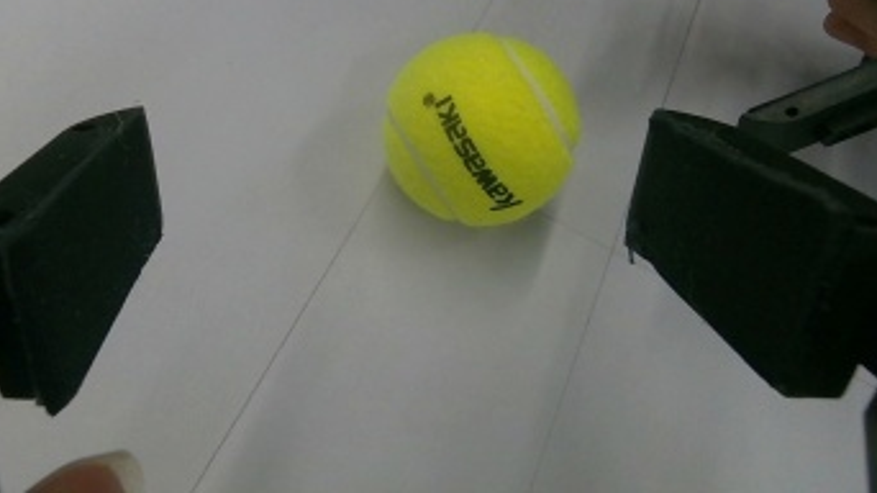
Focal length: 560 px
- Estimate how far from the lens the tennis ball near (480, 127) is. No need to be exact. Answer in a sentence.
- In camera coordinates, the tennis ball near (480, 127) has a depth of 7 inches.
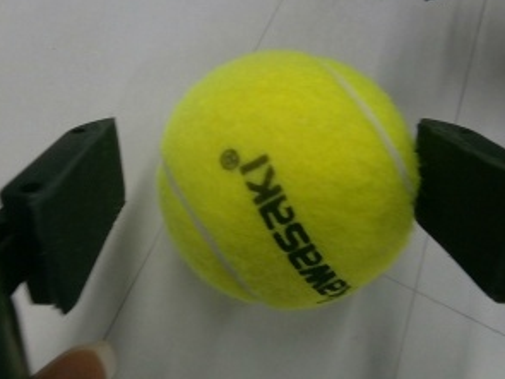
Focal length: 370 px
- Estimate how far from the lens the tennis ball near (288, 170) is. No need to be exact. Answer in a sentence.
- In camera coordinates, the tennis ball near (288, 170) has a depth of 3 inches.
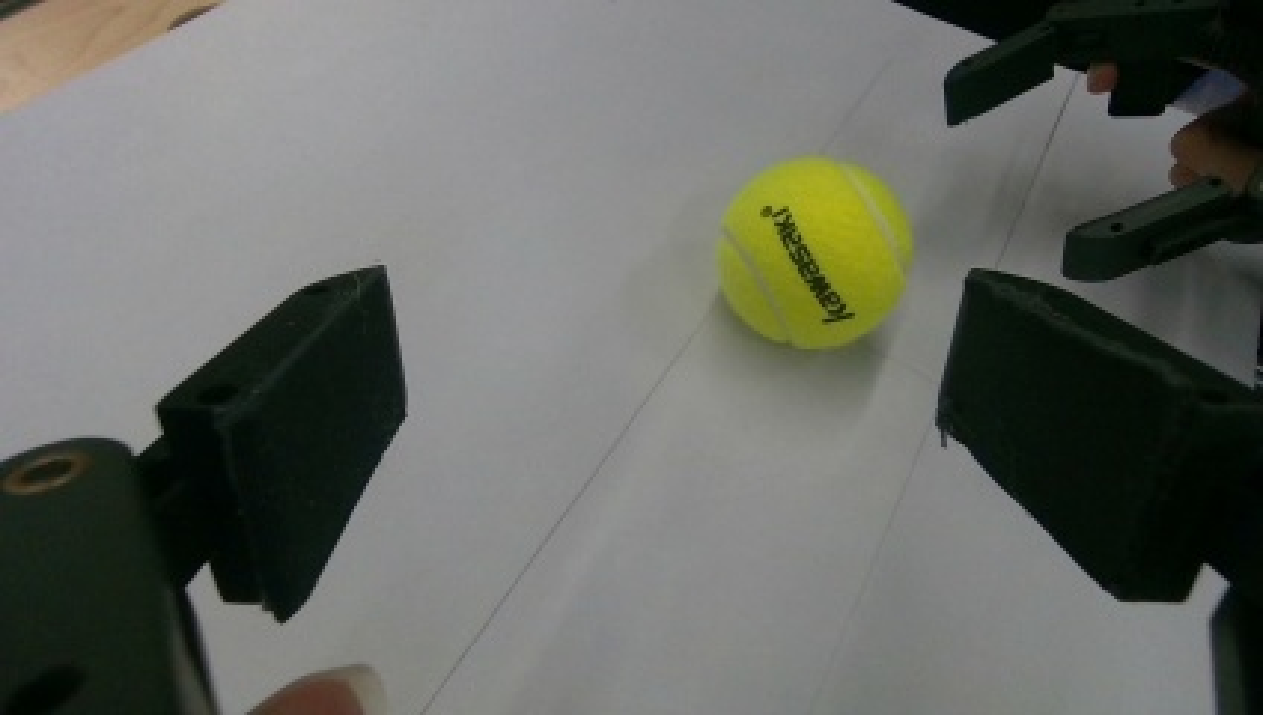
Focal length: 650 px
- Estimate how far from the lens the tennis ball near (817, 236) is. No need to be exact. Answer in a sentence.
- In camera coordinates, the tennis ball near (817, 236) has a depth of 8 inches.
